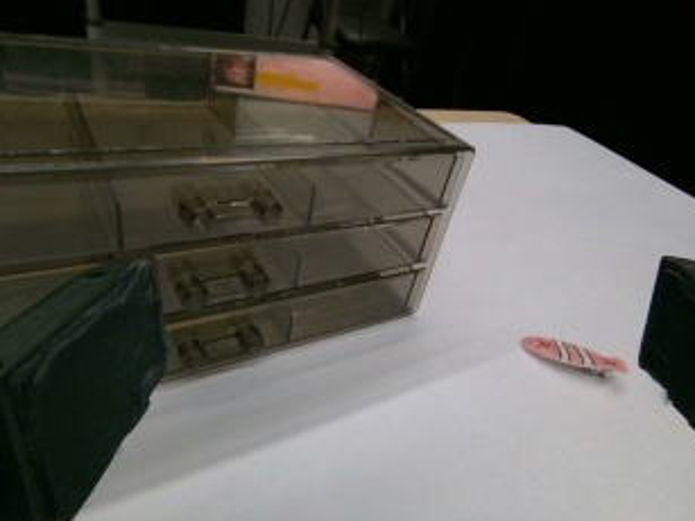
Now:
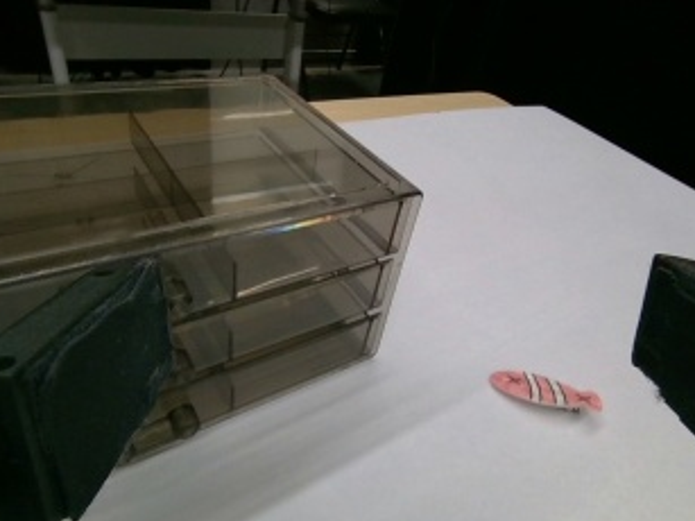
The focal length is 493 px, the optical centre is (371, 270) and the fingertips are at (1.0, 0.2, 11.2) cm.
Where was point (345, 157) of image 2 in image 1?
[395, 116]
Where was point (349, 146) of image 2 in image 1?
[400, 108]
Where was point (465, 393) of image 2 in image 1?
[498, 350]
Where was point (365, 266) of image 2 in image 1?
[412, 216]
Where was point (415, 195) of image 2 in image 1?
[468, 151]
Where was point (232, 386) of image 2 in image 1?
[290, 317]
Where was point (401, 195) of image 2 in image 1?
[455, 149]
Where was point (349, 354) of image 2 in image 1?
[392, 308]
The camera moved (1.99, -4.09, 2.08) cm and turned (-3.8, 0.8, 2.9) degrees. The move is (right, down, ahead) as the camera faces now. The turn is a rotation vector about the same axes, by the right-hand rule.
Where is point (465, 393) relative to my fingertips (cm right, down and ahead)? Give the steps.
In image 1: (498, 350)
Lens distortion: small
Corrected for the turn = (498, 350) rotated by (3.8, -0.8, -2.9) degrees = (493, 310)
Disparity in y = 310 − 393 = -83 px
Pixels from centre = 310 − 270 = 40 px
Depth = (focal length × move down − pixels from centre × move ahead) / disparity = (493 × (-4.09) − 40 × 2.08) / (-83) = (-2016.37 − 83.2) / (-83) = -2099.57 / (-83) = 25.3 cm
Right of the camera = (x − centre x) × depth / focal length = (465 − 371) × 25.3 / 493 = 4.8 cm
Down from the camera = (y − centre y) × depth / focal length = (393 − 270) × 25.3 / 493 = 6.3 cm
From the fingertips = (right, down, depth) − fingertips = (4.8, 6.3, 25.3) − (1.0, 0.2, 11.2) = (3.8, 6.1, 14.1) cm
Is that point where the fingertips would close? no
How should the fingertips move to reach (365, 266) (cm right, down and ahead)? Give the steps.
In image 1: (412, 216)
Lens distortion: small
Corrected for the turn = (412, 216) rotated by (3.8, -0.8, -2.9) degrees = (402, 181)
Disparity in y = 181 − 266 = -85 px
Pixels from centre = 181 − 270 = -89 px
Depth = (focal length × move down − pixels from centre × move ahead) / disparity = (493 × (-4.09) − (-89) × 2.08) / (-85) = (-2016.37 − (-185.12)) / (-85) = -1831.25 / (-85) = 21.5 cm
Right of the camera = (x − centre x) × depth / focal length = (365 − 371) × 21.5 / 493 = -0.3 cm
Down from the camera = (y − centre y) × depth / focal length = (266 − 270) × 21.5 / 493 = -0.2 cm
From the fingertips = (right, down, depth) − fingertips = (-0.3, -0.2, 21.5) − (1.0, 0.2, 11.2) = (-1.3, -0.4, 10.3) cm
Is that point where the fingertips would close? no
